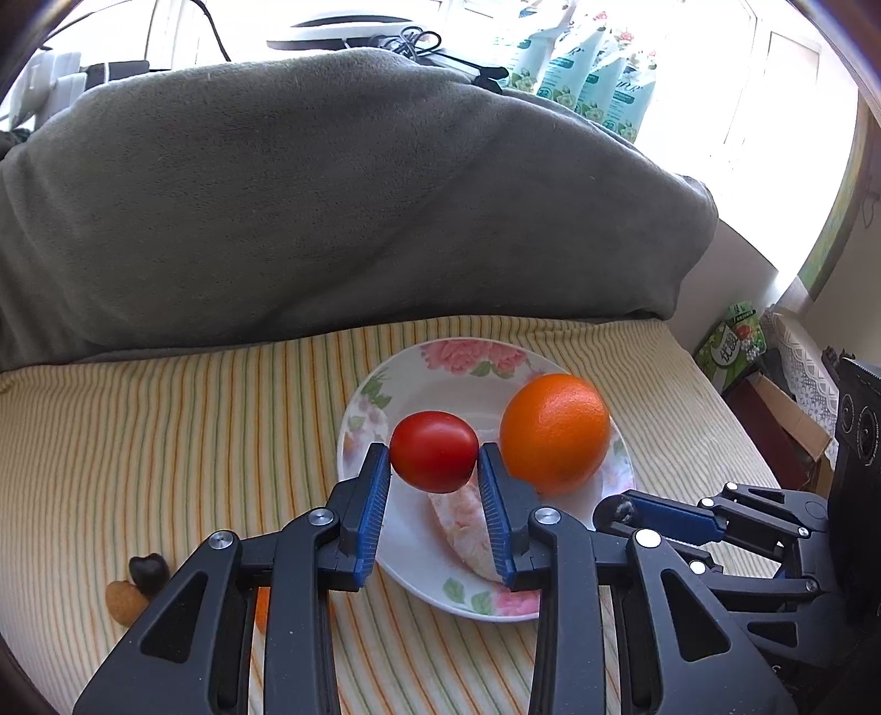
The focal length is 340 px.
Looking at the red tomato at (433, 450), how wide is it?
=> ~31 millimetres.
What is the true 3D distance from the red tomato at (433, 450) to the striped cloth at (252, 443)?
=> ~126 millimetres.
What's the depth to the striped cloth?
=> ~176 millimetres.
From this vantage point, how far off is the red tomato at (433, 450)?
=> ~111 millimetres.
